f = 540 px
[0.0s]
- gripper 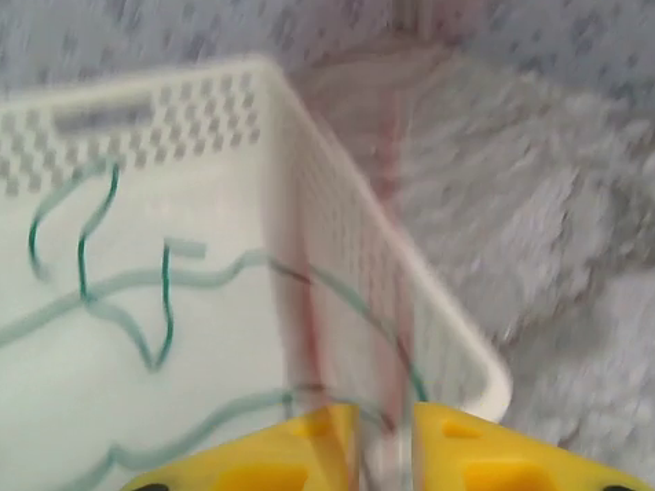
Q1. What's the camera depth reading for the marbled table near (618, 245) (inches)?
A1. 13.7

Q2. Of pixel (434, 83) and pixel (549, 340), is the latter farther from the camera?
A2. no

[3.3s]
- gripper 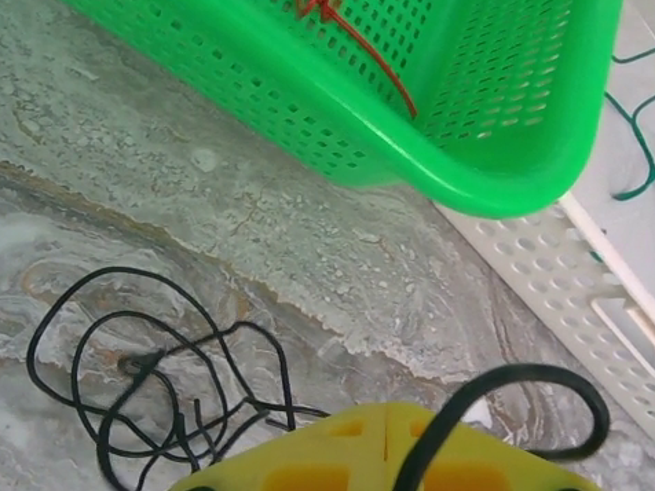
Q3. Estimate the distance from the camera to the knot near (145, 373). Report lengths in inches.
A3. 7.9

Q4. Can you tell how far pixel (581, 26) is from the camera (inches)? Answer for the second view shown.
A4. 8.6

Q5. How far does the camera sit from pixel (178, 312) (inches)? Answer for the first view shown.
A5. 12.9

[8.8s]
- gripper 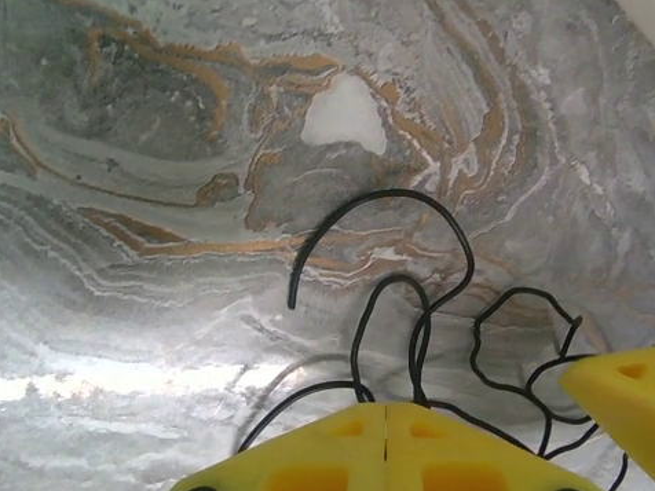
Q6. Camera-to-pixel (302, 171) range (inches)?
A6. 5.0

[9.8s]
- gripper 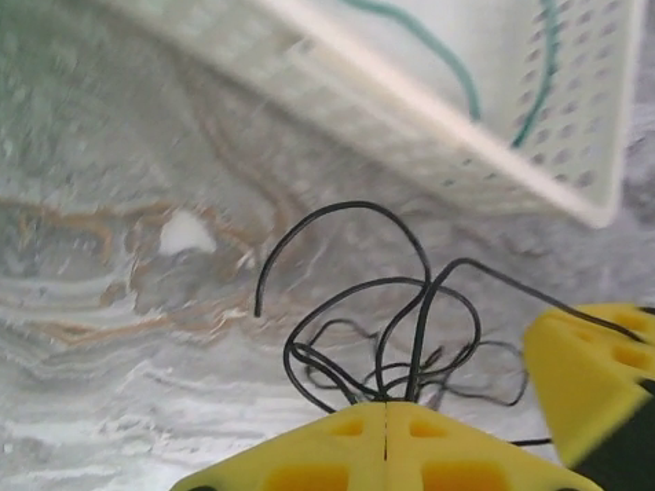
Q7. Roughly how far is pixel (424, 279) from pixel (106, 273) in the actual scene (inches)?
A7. 6.0

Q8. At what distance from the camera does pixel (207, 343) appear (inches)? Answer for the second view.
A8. 8.4

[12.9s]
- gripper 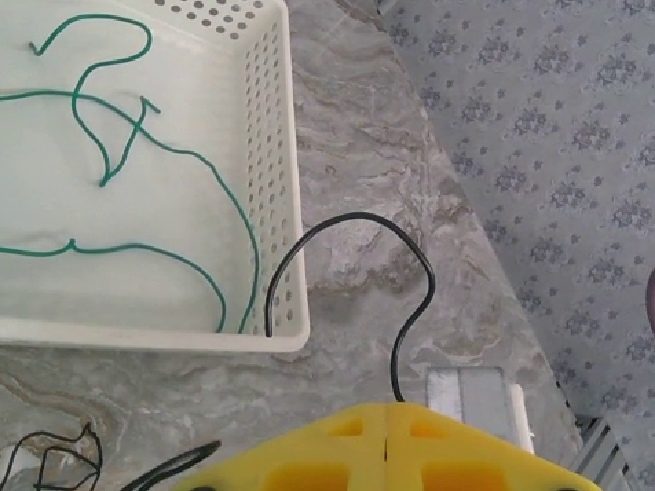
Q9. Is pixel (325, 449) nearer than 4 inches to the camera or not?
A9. yes

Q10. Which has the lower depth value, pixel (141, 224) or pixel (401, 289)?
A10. pixel (141, 224)

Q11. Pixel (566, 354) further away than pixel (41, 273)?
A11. yes

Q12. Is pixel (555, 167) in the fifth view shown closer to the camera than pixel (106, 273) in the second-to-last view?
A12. no

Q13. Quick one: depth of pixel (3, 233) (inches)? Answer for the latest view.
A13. 14.4

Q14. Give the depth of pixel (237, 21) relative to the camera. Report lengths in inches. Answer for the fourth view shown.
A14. 6.9

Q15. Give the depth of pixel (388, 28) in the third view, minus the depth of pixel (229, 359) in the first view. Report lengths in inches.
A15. -6.9

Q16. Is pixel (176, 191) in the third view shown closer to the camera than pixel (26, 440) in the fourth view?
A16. yes

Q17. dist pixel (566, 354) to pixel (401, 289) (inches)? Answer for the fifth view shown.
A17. 13.6

